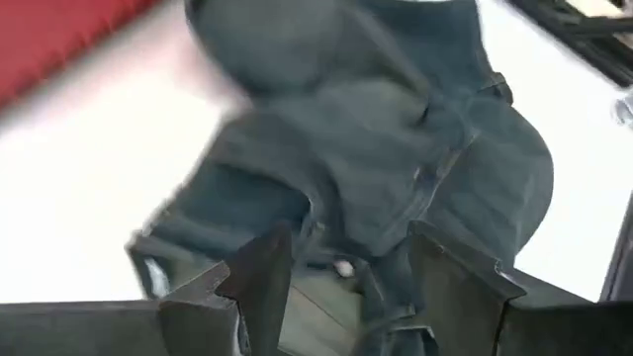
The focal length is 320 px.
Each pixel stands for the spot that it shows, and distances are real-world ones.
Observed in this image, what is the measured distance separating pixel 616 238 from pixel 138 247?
64.3 centimetres

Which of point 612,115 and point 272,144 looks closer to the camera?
point 272,144

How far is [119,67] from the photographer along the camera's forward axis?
1.291ft

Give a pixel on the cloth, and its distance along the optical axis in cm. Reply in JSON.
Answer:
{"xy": [397, 148], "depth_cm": 33.2}

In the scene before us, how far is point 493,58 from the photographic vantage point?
52.7 cm

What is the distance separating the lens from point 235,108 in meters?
0.412

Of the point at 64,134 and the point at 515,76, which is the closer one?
the point at 64,134

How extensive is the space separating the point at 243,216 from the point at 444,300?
9.97 inches

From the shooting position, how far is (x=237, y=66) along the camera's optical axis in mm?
355

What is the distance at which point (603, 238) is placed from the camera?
0.470 metres

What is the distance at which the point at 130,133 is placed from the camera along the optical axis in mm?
375

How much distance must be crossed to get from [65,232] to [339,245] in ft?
0.942

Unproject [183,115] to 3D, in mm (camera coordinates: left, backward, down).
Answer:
(168, -394, -81)

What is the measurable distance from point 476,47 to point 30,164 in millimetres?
527

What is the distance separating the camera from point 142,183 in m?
0.362

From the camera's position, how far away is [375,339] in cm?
33.4

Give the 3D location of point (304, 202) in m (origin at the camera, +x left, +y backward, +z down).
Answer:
(0.015, -0.316, 0.021)
